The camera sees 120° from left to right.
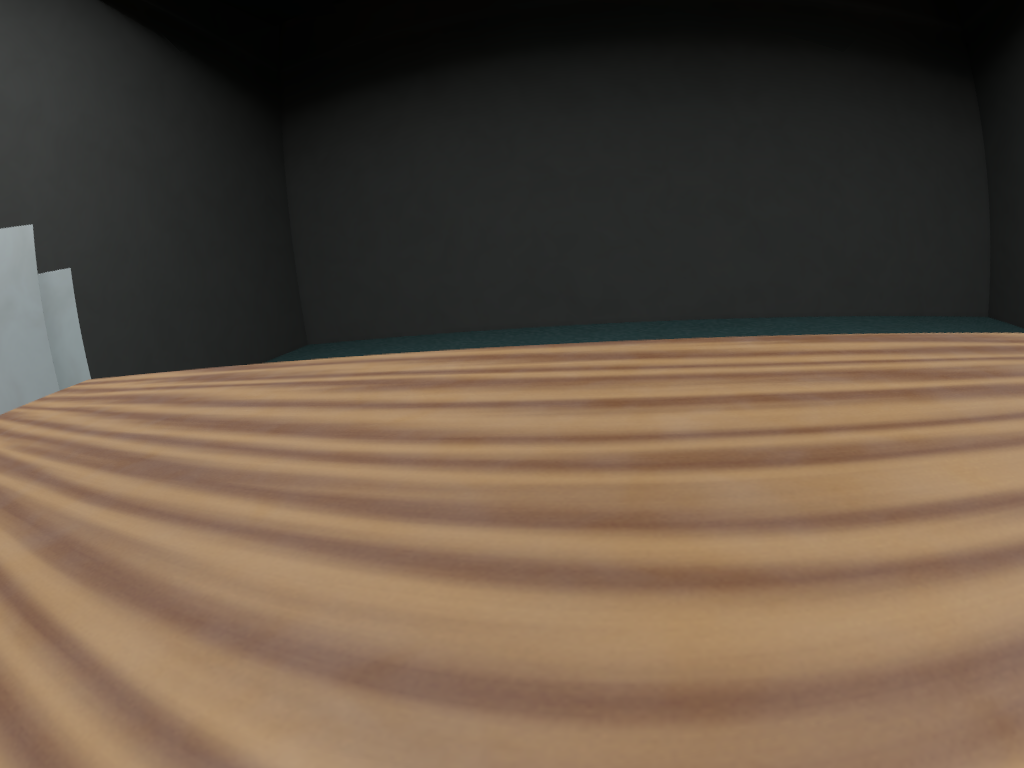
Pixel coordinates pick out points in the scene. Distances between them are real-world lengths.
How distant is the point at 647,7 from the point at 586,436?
21.090 ft

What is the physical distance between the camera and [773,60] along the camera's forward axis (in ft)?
14.397

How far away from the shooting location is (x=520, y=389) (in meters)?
0.381

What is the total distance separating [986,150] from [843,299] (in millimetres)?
3331

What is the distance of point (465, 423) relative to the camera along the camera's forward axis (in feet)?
1.044

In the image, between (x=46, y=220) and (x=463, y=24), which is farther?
(x=463, y=24)

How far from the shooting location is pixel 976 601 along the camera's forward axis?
96 millimetres

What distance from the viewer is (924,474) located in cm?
17.3

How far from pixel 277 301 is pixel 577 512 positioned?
683.2 centimetres

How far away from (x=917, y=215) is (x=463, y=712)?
7.093 m

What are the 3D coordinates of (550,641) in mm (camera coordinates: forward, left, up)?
(129, -11, -75)

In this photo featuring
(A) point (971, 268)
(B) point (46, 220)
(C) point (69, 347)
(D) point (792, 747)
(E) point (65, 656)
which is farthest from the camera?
(A) point (971, 268)

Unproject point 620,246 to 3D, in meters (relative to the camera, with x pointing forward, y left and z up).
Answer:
(5.504, -1.271, 1.611)

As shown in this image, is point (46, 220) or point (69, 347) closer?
point (69, 347)

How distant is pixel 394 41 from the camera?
525.9 cm

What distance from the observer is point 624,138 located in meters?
5.115

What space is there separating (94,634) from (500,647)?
15.6 cm

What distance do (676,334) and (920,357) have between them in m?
4.686

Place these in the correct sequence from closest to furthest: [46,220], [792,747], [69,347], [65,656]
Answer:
[792,747], [65,656], [69,347], [46,220]

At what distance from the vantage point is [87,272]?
127.00 inches

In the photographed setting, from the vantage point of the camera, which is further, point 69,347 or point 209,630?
point 69,347

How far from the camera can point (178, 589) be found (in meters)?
0.154

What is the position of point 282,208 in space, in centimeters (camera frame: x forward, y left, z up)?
(611.6, 324.2, 247.9)
